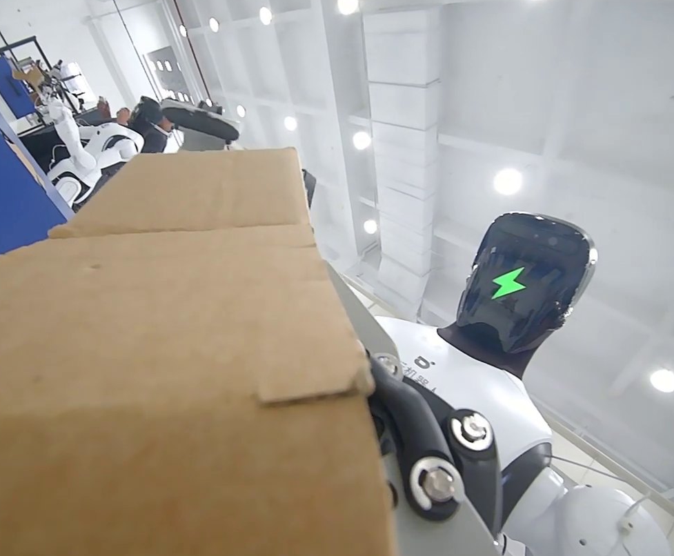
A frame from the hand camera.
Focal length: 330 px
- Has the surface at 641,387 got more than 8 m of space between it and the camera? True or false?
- False.
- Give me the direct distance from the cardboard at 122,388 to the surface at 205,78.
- Approximately 10.03 m.
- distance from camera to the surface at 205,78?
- 7.96 m, roughly.
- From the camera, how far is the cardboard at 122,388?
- Roughly 0.05 m.
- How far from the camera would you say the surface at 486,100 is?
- It's 4.41 m away.
